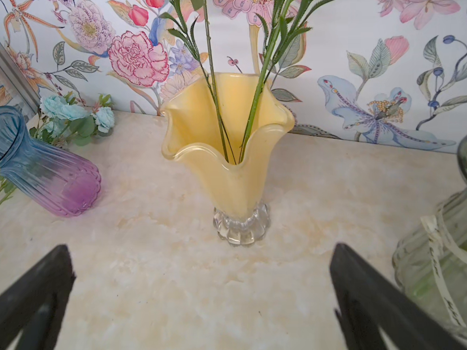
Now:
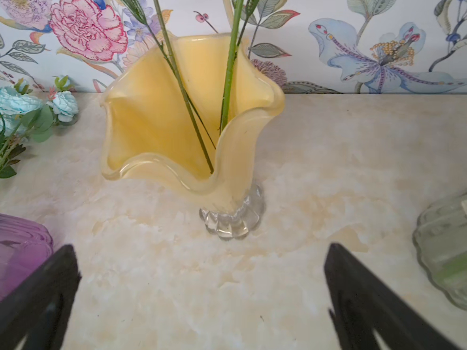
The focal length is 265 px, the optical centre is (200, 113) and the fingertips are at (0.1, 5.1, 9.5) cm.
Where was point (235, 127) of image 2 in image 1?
[258, 134]
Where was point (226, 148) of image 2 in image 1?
[252, 147]
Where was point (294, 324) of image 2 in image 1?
[287, 321]
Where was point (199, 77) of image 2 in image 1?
[231, 104]
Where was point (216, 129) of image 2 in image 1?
[239, 144]
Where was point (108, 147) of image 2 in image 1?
[168, 139]
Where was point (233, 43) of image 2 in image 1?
[261, 81]
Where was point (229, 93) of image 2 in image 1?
[253, 117]
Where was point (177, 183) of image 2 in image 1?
[216, 165]
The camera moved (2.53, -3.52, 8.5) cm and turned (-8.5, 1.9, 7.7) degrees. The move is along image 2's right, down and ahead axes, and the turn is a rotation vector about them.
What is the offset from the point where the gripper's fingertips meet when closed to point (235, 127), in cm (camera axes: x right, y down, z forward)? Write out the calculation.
Match in image 1: (258, 134)
Lens distortion: small
Corrected for the turn = (258, 134) rotated by (8.5, -1.9, -7.7) degrees = (249, 87)
Parallax in y = 87 - 127 = -40 px
Pixels from centre = 87 - 113 = -26 px
Depth = (focal length * move down - pixels from centre * move ahead) / parallax = (265 * (-3.52) - (-26) * 8.5) / (-40) = (-932.8 - (-221)) / (-40) = -711.8 / (-40) = 17.8 cm
Right of the camera = (x - centre x) * depth / focal length = (235 - 200) * 17.8 / 265 = 2.4 cm
Down from the camera = (y - centre y) * depth / focal length = (127 - 113) * 17.8 / 265 = 0.9 cm
From the fingertips = (right, down, depth) - fingertips = (2.4, 0.9, 17.8) - (0.1, 5.1, 9.5) = (2.3, -4.2, 8.3) cm
Is that point where the fingertips would close? no
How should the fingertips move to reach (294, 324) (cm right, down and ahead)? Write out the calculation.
Match in image 1: (287, 321)
Lens distortion: small
Corrected for the turn = (287, 321) rotated by (8.5, -1.9, -7.7) degrees = (292, 251)
Parallax in y = 251 - 324 = -73 px
Pixels from centre = 251 - 113 = 138 px
Depth = (focal length * move down - pixels from centre * move ahead) / parallax = (265 * (-3.52) - 138 * 8.5) / (-73) = (-932.8 - 1173) / (-73) = -2105.8 / (-73) = 28.8 cm
Right of the camera ≈ 10.2 cm
Down from the camera ≈ 21.5 cm
From the fingertips = (right, down, depth) - fingertips = (10.2, 21.5, 28.8) - (0.1, 5.1, 9.5) = (10.1, 16.4, 19.3) cm
Is that point where the fingertips would close? no
